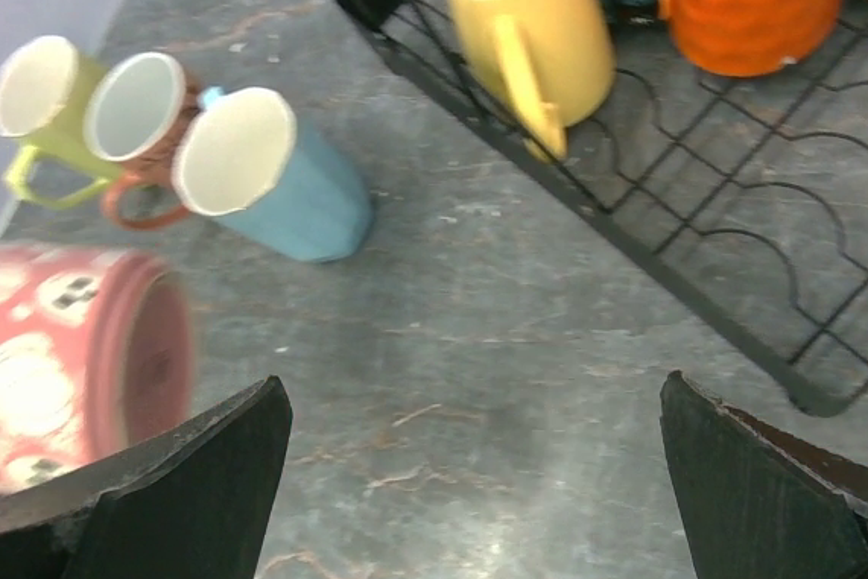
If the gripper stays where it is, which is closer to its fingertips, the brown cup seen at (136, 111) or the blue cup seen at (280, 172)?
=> blue cup
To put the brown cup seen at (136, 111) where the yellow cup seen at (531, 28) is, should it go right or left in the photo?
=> right
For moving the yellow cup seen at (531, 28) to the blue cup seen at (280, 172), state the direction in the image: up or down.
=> down
